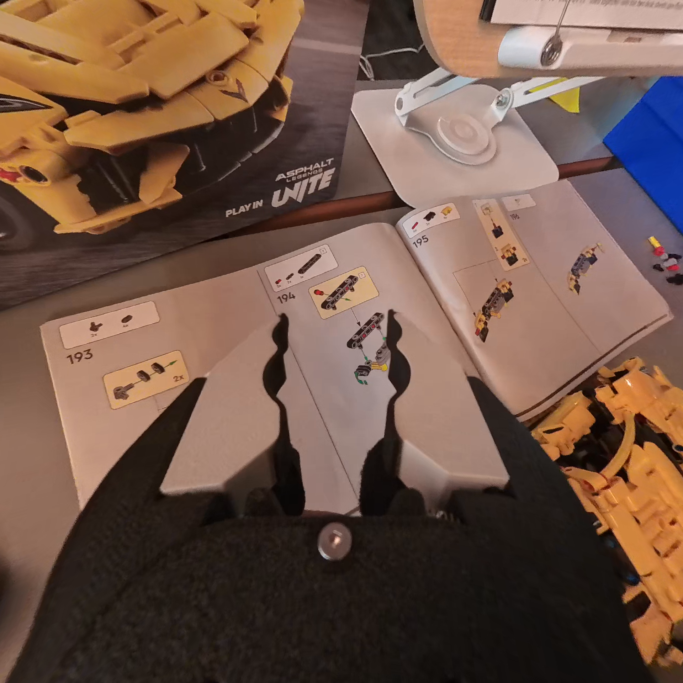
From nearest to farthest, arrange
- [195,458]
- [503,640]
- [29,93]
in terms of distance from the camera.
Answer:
[503,640], [195,458], [29,93]

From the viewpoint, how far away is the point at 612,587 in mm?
49

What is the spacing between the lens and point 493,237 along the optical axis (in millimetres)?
269

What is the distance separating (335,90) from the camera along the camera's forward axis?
17.7 centimetres

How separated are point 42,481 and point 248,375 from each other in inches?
6.47

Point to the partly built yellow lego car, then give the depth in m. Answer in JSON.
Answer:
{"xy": [609, 480], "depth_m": 0.158}

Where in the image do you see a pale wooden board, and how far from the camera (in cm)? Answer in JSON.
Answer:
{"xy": [458, 40], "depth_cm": 14.9}

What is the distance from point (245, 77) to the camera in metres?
0.145

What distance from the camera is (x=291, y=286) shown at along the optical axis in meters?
0.218

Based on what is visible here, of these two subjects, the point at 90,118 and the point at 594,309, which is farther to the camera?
the point at 594,309

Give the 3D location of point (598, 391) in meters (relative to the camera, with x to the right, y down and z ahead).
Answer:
(0.183, 0.035, 0.204)

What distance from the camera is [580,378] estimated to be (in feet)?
0.777

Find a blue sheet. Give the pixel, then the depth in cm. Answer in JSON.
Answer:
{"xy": [650, 148], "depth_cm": 35.1}

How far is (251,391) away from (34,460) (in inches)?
6.71

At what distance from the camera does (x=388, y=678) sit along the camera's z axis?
3.7cm

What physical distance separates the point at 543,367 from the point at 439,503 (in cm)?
22.0

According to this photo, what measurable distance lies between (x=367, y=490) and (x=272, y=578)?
0.152m

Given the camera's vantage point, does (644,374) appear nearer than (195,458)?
No

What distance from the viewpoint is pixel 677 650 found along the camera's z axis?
0.616 feet

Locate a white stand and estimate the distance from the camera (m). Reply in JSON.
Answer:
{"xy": [454, 148], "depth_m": 0.308}

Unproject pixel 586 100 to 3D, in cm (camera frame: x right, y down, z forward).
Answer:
(35.7, -35.3, 41.9)

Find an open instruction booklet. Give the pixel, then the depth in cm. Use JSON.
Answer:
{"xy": [369, 369], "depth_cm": 20.6}
